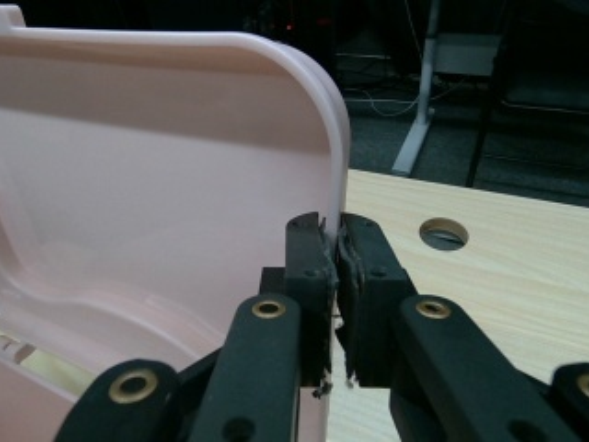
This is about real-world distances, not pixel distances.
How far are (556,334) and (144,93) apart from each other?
1.167ft

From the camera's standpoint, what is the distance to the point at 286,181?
12.8 cm

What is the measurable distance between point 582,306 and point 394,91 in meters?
1.812

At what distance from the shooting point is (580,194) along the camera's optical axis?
4.406 ft

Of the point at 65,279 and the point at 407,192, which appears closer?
the point at 65,279

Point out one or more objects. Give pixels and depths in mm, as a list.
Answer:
- lid (124,185): 173 mm

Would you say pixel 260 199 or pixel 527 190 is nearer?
pixel 260 199

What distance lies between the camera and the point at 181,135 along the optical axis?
14.9 centimetres

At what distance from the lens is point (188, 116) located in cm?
14.2

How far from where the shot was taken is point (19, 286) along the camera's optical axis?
0.709ft

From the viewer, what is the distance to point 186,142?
0.149 metres

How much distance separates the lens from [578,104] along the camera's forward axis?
99.3cm

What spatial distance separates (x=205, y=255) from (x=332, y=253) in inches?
3.37

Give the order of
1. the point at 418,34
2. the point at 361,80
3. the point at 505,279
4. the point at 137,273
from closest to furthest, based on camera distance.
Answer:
the point at 137,273 → the point at 505,279 → the point at 418,34 → the point at 361,80

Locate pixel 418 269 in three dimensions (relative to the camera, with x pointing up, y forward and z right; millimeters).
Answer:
(-48, 390, 121)

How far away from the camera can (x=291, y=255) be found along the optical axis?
83 mm

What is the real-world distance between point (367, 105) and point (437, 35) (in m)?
0.522

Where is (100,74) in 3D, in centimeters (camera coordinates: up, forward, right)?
(5.8, 15.6, -7.6)
